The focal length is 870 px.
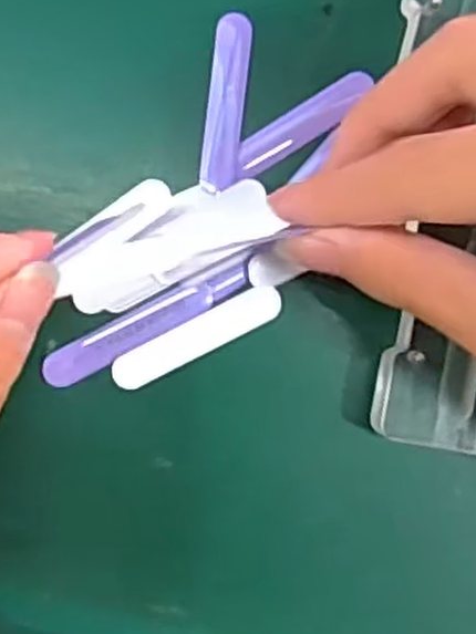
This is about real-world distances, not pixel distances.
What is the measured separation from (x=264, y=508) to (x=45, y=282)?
0.301 ft

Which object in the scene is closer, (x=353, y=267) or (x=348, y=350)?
(x=353, y=267)

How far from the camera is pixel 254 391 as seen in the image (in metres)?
0.249

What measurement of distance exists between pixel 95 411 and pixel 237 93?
0.098 meters

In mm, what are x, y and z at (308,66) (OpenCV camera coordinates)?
(20, -72, 248)

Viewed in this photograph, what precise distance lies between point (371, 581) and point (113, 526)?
76 mm

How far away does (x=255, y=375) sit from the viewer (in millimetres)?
249

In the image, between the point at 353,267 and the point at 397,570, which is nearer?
the point at 353,267

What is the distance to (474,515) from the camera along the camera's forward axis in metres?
0.254

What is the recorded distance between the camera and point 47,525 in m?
0.244

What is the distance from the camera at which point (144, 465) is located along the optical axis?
0.245 m

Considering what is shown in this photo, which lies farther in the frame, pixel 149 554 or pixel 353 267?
pixel 149 554

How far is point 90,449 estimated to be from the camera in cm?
24.4

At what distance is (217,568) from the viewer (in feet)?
0.813

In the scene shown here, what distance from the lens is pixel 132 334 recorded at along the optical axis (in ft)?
0.795

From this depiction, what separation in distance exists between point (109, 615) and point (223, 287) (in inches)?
3.84

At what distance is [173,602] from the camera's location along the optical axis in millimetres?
247

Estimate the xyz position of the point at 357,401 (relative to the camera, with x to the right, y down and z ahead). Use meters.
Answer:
(0.034, 0.024, 0.252)

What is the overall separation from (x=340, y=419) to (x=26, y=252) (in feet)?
0.336

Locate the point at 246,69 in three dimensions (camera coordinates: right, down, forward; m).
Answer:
(0.002, -0.070, 0.244)

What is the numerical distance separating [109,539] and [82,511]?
0.011m
